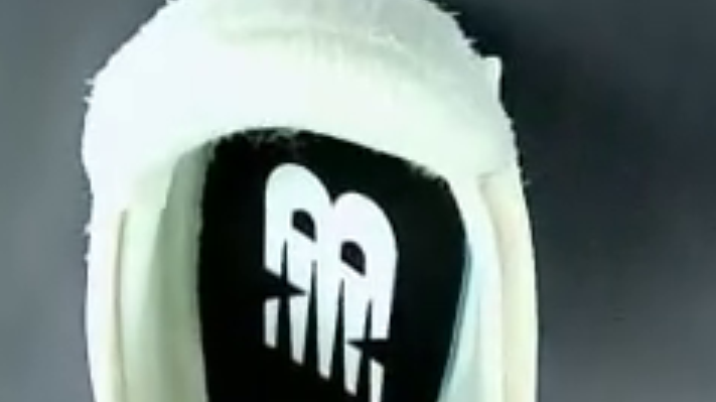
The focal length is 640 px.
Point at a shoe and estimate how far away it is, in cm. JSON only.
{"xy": [315, 324], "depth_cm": 14.4}
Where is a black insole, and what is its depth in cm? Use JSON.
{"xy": [327, 243], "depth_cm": 13.7}
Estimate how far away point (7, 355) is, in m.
0.188
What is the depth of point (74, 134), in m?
0.165
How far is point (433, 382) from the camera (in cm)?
14.7
